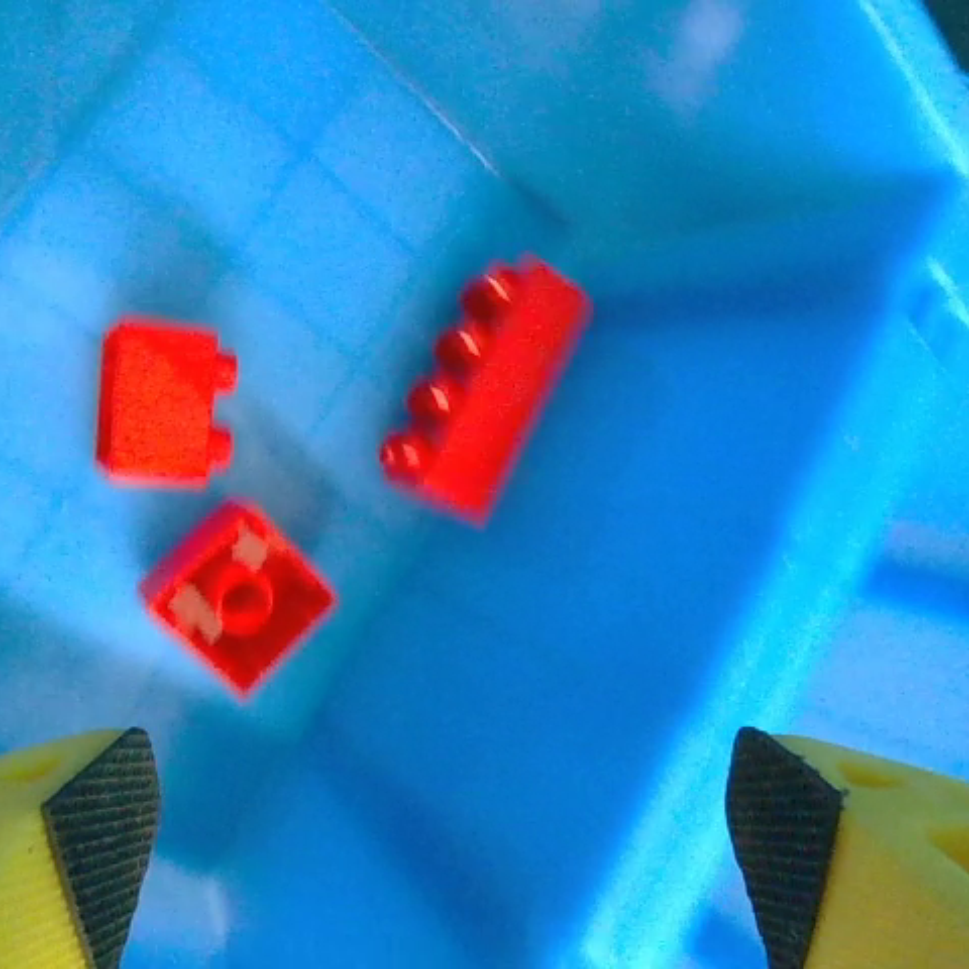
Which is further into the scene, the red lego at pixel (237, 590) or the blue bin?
the red lego
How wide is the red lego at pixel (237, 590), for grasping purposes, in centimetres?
3.5cm
